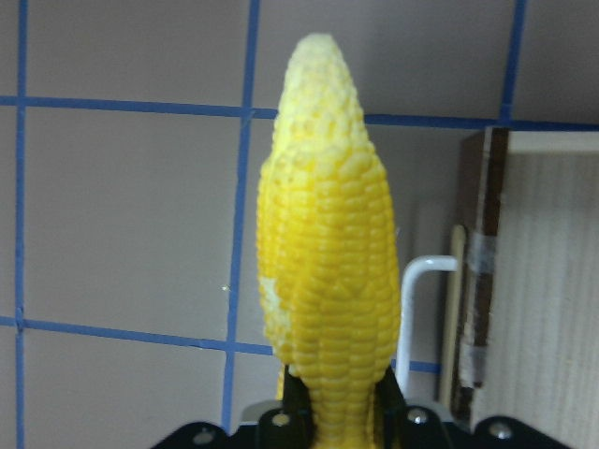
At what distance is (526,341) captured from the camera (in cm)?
42.2

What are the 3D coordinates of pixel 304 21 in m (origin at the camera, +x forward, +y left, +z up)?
(0.402, 0.002, 0.187)

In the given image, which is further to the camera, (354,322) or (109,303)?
(109,303)

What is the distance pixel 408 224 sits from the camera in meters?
0.420

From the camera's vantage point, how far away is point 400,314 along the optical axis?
136mm

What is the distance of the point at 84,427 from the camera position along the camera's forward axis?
1.650 feet

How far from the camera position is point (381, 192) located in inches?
4.83

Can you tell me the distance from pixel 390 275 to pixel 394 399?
0.035 metres

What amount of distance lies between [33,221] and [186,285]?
182mm

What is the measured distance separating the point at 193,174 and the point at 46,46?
0.644 ft

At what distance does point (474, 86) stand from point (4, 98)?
46.8 centimetres

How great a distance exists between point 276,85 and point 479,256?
0.251m

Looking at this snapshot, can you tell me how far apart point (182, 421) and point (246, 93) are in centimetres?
35.9

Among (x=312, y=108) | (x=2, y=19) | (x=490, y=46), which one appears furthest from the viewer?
(x=2, y=19)

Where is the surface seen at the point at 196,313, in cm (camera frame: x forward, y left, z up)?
(46.2, 11.7, -9.5)

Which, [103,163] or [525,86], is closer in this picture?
[525,86]

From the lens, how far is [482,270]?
0.868 feet

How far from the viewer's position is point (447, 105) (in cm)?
39.9

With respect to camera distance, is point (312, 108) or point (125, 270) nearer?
point (312, 108)

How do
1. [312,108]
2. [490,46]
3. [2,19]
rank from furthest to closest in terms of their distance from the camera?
[2,19]
[490,46]
[312,108]

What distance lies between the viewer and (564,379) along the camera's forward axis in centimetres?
42.2

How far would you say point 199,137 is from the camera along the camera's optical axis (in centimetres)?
43.0

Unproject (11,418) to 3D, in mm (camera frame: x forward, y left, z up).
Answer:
(515, 350, -231)
